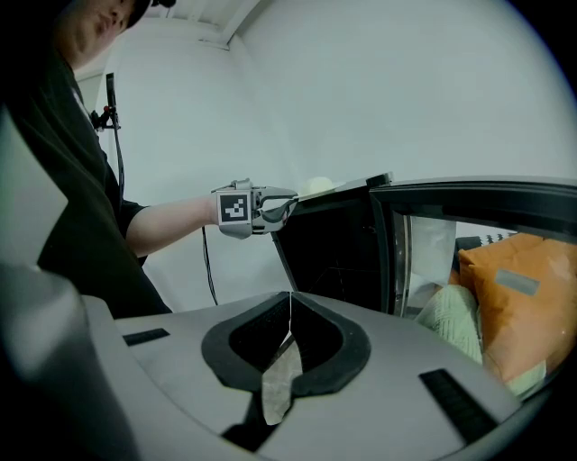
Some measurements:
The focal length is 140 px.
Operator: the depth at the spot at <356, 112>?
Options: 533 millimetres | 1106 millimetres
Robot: 533 millimetres
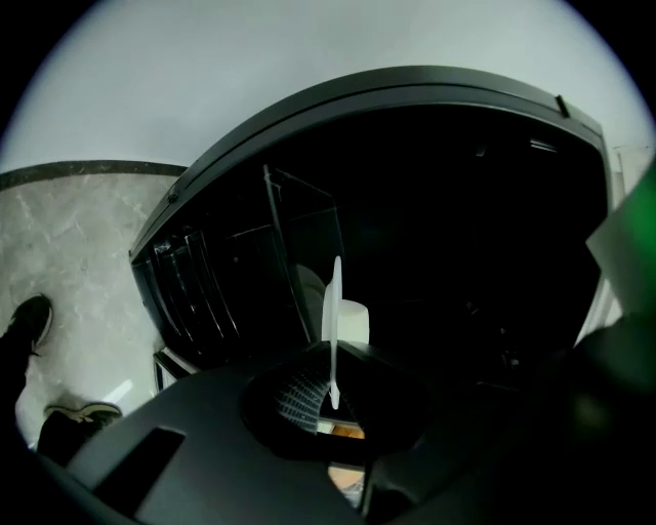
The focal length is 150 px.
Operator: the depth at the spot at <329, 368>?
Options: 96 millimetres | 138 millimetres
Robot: 96 millimetres
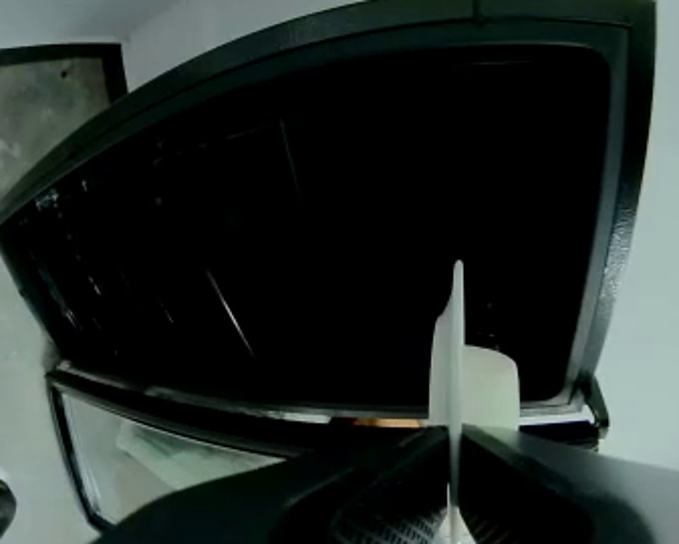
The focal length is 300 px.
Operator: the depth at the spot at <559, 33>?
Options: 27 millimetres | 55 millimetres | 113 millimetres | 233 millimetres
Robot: 113 millimetres
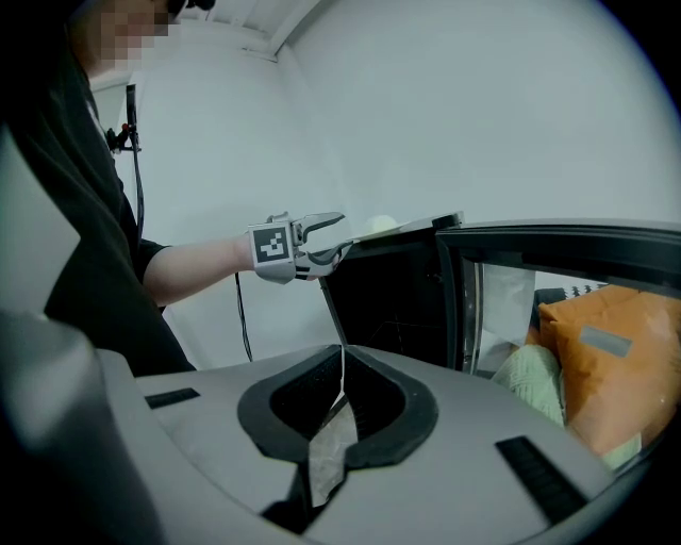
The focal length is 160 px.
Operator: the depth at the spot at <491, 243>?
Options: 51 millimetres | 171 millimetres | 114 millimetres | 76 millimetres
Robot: 114 millimetres
